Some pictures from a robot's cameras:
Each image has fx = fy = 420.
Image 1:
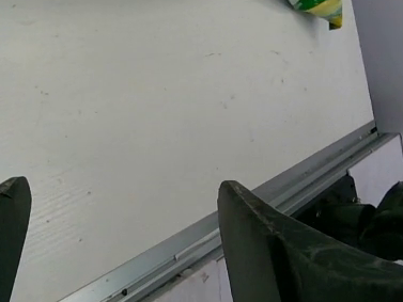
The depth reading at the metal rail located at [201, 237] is 42.6 centimetres.
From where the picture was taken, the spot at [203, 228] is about 42.7 centimetres away.
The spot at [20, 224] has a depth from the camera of 13.3 centimetres.
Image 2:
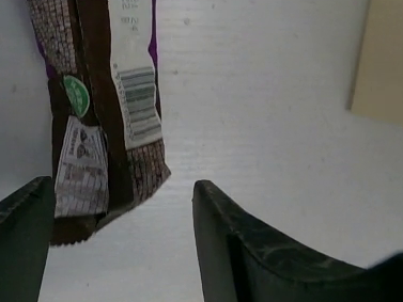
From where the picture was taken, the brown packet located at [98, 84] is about 15.4 centimetres away.
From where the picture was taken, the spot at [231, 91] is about 20.5 centimetres away.
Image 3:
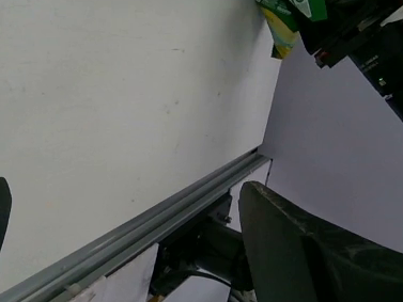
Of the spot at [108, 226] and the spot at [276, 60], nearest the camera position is the spot at [108, 226].
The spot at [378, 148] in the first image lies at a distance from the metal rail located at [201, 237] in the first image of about 41.1 centimetres.
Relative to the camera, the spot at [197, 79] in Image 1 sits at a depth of 42.6 centimetres.
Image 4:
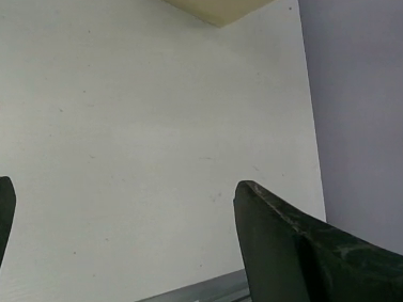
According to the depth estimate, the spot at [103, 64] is 44.6 centimetres from the camera.
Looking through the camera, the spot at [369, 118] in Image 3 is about 70.0 centimetres away.
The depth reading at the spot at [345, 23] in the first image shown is 65.8 centimetres.
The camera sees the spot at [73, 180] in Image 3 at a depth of 28.8 centimetres.
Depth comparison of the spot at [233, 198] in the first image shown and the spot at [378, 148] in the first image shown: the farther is the spot at [378, 148] in the first image shown.
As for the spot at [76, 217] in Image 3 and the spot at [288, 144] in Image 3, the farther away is the spot at [288, 144] in Image 3.
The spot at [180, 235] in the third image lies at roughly 49.0 centimetres from the camera.
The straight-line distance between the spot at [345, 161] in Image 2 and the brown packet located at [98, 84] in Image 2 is 15.1 centimetres.
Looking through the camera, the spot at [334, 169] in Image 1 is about 62.2 centimetres away.
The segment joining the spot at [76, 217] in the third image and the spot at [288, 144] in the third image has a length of 52.3 centimetres.
